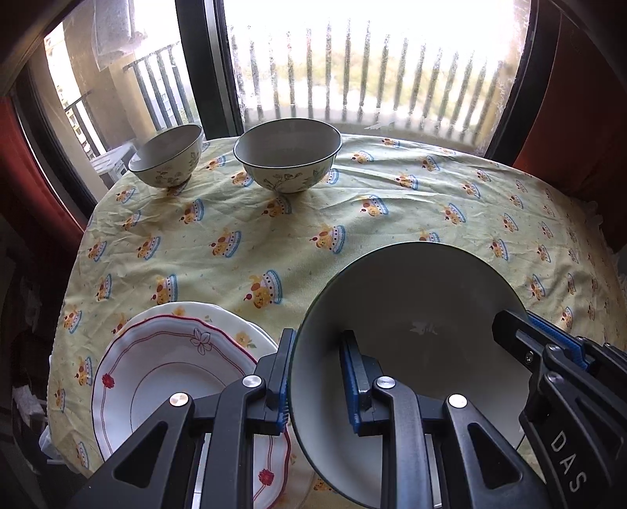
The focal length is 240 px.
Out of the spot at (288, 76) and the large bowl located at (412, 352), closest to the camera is the large bowl located at (412, 352).
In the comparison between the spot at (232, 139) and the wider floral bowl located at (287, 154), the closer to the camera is the wider floral bowl located at (287, 154).
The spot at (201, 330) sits 15.7 cm from the camera.
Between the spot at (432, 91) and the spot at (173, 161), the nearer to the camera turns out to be the spot at (173, 161).
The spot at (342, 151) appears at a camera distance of 34.5 cm.
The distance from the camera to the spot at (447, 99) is 139.2 cm.
